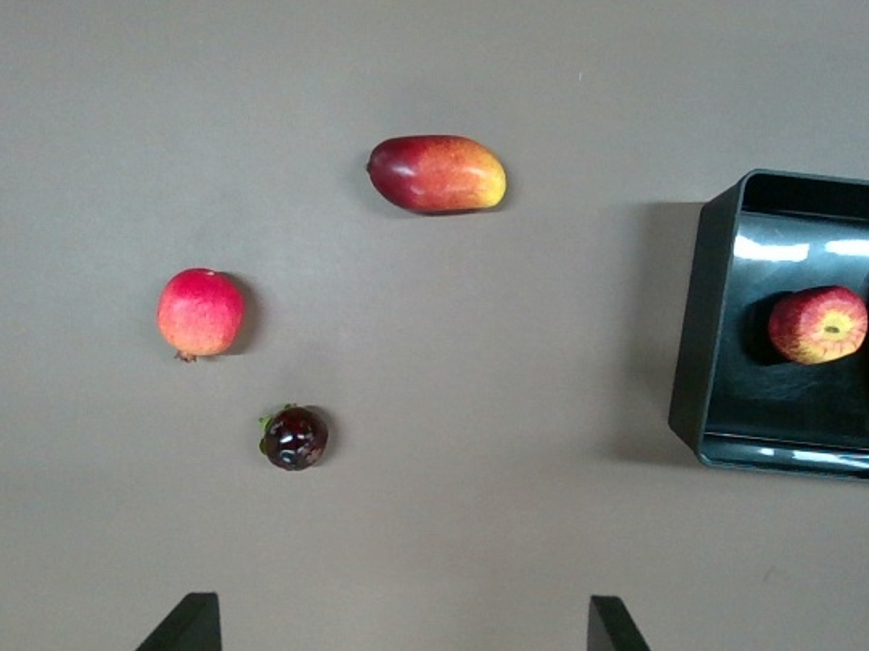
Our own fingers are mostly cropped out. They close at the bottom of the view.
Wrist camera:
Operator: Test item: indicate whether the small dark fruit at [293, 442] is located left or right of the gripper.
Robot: Should be left.
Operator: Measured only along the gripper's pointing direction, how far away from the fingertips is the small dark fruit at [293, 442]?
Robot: Roughly 41.6 cm.
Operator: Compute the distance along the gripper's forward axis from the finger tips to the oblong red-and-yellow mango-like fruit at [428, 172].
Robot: The oblong red-and-yellow mango-like fruit at [428, 172]: 39.1 cm.
